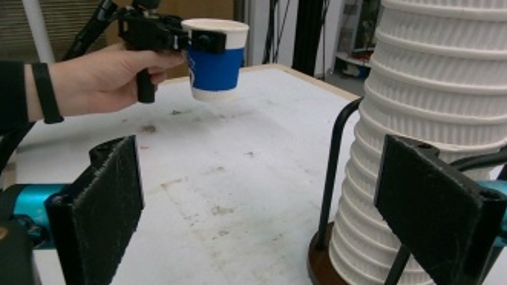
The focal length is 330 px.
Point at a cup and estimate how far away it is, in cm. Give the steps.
Position in the image: (215, 55)
Edge pixels: (187, 60), (241, 60)
Apparent span = 241 − 187 = 54 px
Physical span ≈ 6.5 cm
Distance = focal length × physical span / apparent span = 330 × 6.5 / 54 = 39.7 cm
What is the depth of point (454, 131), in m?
0.16
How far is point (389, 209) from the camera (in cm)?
10.5
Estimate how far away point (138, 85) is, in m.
0.42
